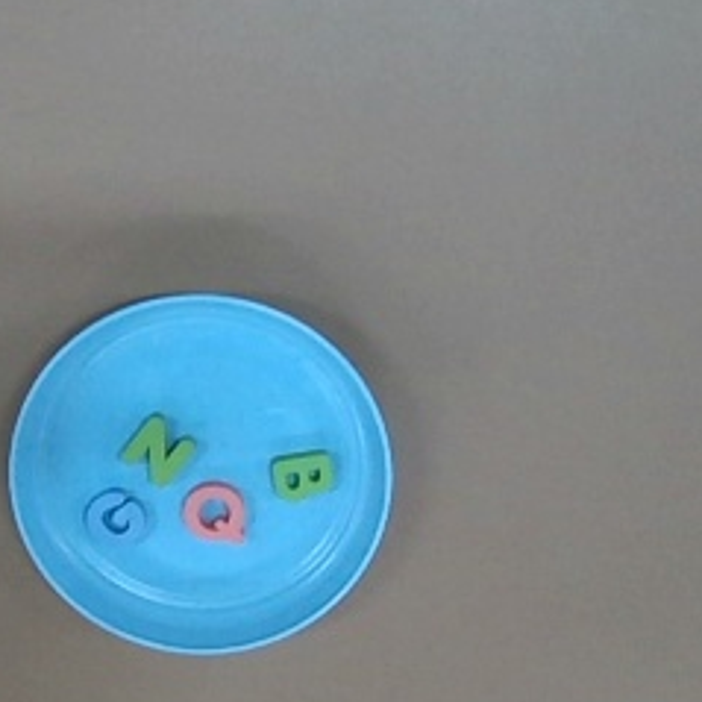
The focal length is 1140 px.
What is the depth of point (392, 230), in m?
0.573
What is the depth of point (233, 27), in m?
0.550
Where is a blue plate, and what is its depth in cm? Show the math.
Pixel: (201, 468)
Edge pixels: (69, 342), (332, 605)
Size in pixels = √((332 − 69)² + (605 − 342)²) = 372 px
Physical size ≈ 19.7 cm
Distance = focal length × physical size ÷ size in pixels = 1140 × 19.7 ÷ 372 = 60.4 cm
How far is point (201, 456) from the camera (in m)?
0.604
